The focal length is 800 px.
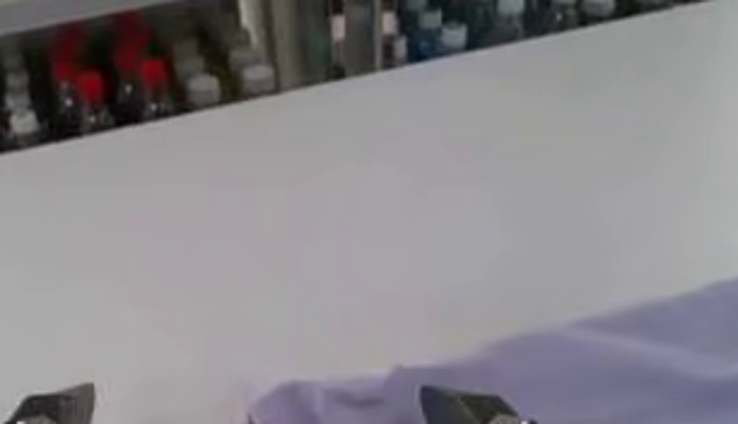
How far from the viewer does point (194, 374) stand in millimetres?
251

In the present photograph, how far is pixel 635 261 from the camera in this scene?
302 millimetres

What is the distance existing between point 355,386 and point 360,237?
3.10 inches

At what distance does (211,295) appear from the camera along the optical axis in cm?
28.2

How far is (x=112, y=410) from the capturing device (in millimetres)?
236

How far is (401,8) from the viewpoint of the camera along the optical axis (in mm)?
1151

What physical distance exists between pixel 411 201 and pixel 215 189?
0.083 meters

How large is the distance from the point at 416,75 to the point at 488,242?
14.6cm

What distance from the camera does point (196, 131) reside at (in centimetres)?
38.3

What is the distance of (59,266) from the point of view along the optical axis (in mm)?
294

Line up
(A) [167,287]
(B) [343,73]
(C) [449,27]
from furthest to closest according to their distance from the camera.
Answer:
(C) [449,27] > (B) [343,73] > (A) [167,287]

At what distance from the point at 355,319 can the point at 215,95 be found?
72.7 centimetres

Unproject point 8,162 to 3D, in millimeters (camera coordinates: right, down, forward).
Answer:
(-173, -24, 359)

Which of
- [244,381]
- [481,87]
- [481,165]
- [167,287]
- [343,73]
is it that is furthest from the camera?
[343,73]

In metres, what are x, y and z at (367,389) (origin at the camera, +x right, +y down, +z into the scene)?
(-0.001, 0.054, 0.247)

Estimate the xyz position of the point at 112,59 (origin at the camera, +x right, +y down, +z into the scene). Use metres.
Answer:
(-0.326, -0.195, 0.972)

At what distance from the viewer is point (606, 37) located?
462mm

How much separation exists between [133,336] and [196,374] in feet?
0.097

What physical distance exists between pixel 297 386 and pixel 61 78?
788 millimetres

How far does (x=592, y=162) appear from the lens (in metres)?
0.358

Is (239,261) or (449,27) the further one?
(449,27)

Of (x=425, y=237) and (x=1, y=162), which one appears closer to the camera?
(x=425, y=237)

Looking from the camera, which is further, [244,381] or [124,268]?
[124,268]
